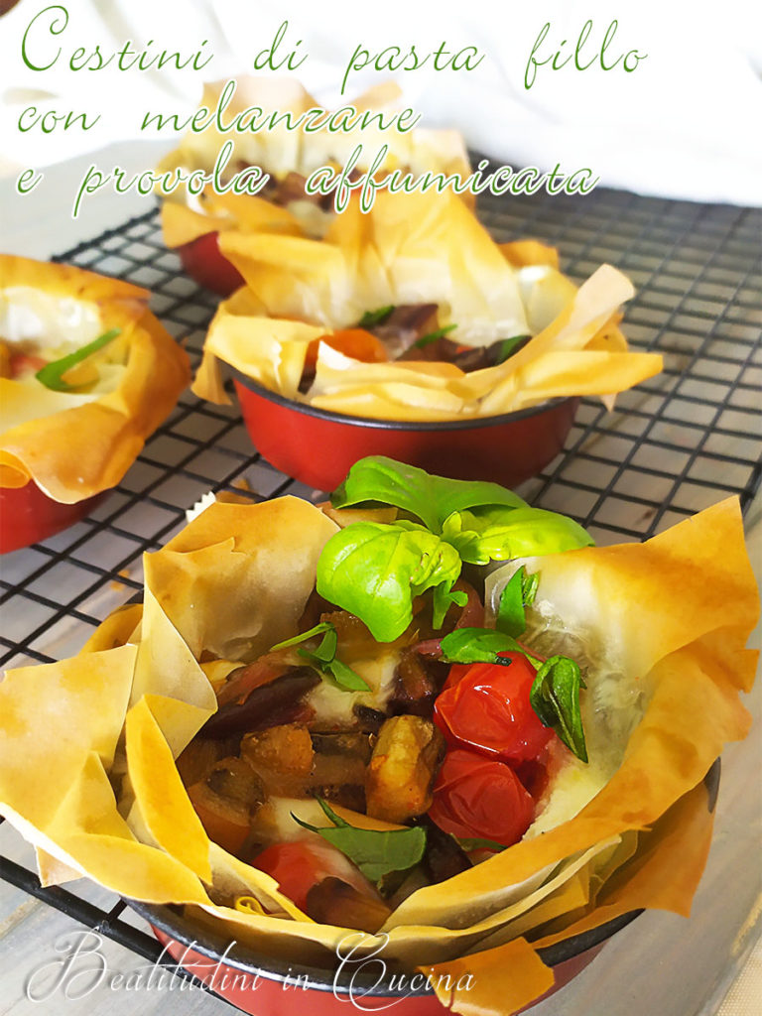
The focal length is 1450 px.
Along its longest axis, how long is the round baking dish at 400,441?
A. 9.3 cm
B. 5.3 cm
A. 9.3 cm
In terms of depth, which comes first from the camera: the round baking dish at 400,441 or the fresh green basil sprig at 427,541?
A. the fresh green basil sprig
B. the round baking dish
A. the fresh green basil sprig
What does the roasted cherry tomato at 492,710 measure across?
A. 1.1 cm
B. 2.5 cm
B. 2.5 cm
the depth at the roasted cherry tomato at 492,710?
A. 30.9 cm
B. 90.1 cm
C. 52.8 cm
A. 30.9 cm
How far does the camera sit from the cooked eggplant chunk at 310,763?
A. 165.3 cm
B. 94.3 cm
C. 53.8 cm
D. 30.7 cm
D. 30.7 cm
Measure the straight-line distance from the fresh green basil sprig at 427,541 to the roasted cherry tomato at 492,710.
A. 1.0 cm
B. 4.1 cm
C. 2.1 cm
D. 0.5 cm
B. 4.1 cm
